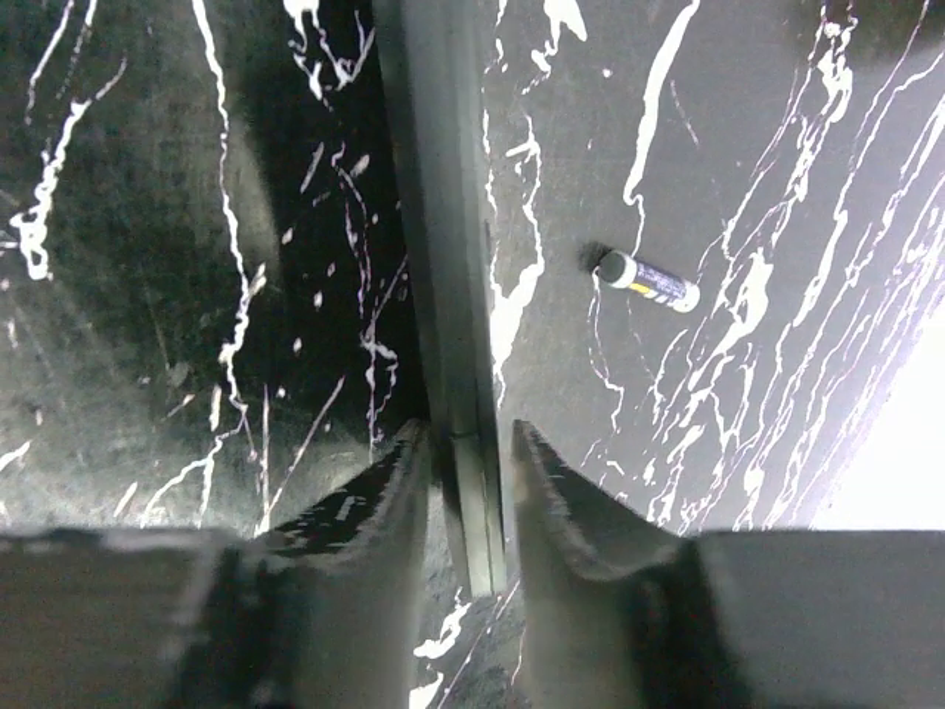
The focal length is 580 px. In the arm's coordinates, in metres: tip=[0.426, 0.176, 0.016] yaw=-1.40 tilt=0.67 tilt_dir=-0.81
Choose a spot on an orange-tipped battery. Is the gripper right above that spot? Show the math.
Orange-tipped battery: pixel (617, 269)
Where the gripper would land: (471, 436)
Error right in the image: about 0.052 m
Error up in the image: about 0.033 m
Image right, in the arm's axes = (cos(yaw), sin(yaw)) = (cos(-1.40), sin(-1.40)) = (0.170, -0.985)
Image up, in the arm's axes = (-sin(yaw), cos(yaw)) = (0.985, 0.170)
Move = error right * image right + error up * image up = 0.052 * (0.170, -0.985) + 0.033 * (0.985, 0.170) = (0.041, -0.046) m
Target = tip + move = (0.426, 0.176) + (0.041, -0.046) = (0.467, 0.130) m
Length of the move = sqrt(0.041^2 + (-0.046)^2) = 0.062 m
Lined up (within 0.02 m)? 0.062 >= 0.02, so no
